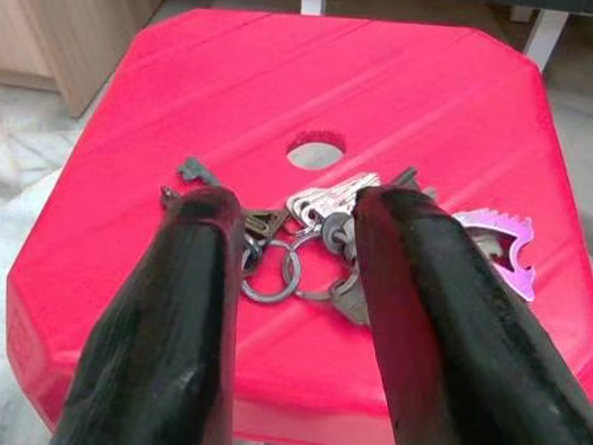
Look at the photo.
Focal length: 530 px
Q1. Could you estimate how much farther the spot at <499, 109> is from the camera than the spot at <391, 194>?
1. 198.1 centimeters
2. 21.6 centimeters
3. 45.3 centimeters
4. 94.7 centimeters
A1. 2

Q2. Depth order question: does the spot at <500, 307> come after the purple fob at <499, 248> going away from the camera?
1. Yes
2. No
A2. 2

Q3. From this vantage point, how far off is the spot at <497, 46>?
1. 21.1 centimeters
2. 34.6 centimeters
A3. 2

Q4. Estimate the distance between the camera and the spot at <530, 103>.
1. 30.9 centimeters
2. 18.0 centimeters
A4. 1

